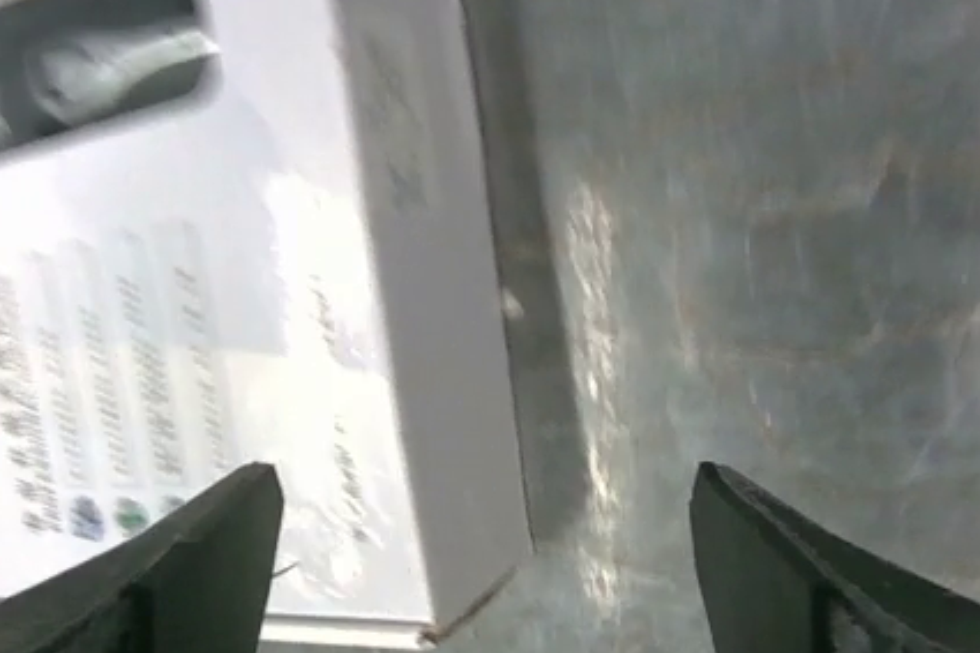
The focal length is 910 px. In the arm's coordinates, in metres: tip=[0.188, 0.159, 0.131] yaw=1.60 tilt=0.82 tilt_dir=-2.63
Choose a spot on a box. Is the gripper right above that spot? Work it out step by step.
Box: at (144, 58)
Spot straight below the gripper: (681, 371)
Gap right in the image ≈ -0.132 m
Gap up in the image ≈ 0.087 m
Image right, in the arm's axes = (cos(yaw), sin(yaw)) = (cos(1.60), sin(1.60)) = (-0.029, 1.000)
Image up, in the arm's axes = (-sin(yaw), cos(yaw)) = (-1.000, -0.029)
Move = gap right · image right + gap up · image up = -0.132 · (-0.029, 1.000) + 0.087 · (-1.000, -0.029) = (-0.083, -0.135) m
Target = tip + move = (0.188, 0.159) + (-0.083, -0.135) = (0.105, 0.024) m
Distance to move = √((-0.083)² + (-0.135)²) = 0.158 m
Lined up (within 0.02 m)? 0.158 ≥ 0.02, so no
